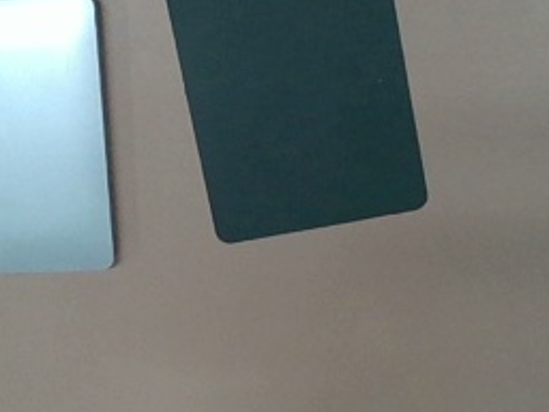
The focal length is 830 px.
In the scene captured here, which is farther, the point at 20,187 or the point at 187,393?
the point at 187,393

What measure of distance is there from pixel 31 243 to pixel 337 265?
24.1 cm

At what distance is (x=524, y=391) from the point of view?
26.54 inches

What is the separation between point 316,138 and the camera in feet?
2.070

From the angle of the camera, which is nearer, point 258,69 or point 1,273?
point 258,69

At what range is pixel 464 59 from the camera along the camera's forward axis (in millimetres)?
617

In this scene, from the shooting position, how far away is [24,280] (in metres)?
0.662

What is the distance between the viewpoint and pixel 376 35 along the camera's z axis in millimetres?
613

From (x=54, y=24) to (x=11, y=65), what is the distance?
46 millimetres

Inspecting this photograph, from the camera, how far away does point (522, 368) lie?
67.0 cm

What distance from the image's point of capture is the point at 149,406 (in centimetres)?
68.4

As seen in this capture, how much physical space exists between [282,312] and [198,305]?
6.6 cm

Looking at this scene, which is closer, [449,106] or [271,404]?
[449,106]

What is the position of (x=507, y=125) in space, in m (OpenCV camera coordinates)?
(0.173, -0.060, 0.628)

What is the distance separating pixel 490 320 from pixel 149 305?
268 mm

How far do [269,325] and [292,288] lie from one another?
36 mm

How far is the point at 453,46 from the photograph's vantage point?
61.5 cm

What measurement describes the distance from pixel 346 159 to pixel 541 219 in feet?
0.508

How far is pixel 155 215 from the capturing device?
0.648 m

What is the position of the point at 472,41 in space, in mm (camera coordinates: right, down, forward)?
(145, -121, 614)

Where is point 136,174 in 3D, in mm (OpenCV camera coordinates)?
(-108, -24, 641)
